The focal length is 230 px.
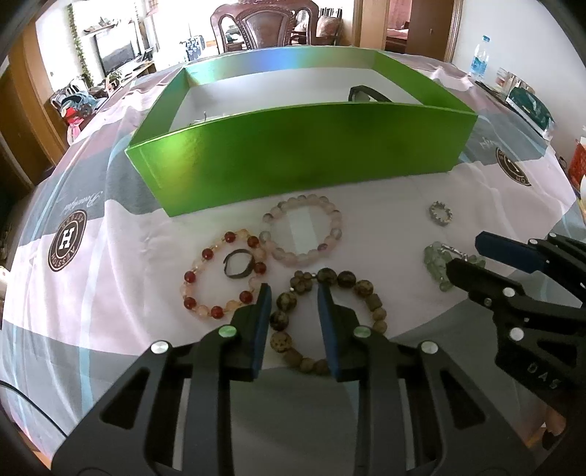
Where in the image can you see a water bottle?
(480, 55)

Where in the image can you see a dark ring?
(238, 265)

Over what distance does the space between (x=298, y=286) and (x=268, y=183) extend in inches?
2.97

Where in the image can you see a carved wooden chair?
(263,26)

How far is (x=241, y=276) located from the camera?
135 mm

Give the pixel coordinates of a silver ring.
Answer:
(440, 214)

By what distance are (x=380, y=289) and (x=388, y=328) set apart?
0.03m

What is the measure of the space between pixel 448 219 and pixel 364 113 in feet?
0.36

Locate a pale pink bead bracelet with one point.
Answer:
(331, 234)

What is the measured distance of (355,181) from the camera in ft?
0.57

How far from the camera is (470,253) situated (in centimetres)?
13.7

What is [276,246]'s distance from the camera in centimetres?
14.5

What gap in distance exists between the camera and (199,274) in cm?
13.6

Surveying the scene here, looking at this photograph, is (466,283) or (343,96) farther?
(343,96)

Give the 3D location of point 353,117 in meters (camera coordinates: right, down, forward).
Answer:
(0.037, -0.071, 0.123)

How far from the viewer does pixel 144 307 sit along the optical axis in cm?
12.0

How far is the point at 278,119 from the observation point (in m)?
0.12

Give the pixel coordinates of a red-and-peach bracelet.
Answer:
[205, 256]

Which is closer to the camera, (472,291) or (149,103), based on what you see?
(472,291)

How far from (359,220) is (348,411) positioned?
12.5 centimetres

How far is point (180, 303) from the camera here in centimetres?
12.5

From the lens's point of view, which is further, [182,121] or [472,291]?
[182,121]

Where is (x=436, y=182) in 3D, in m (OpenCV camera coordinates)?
(0.134, -0.046, 0.178)
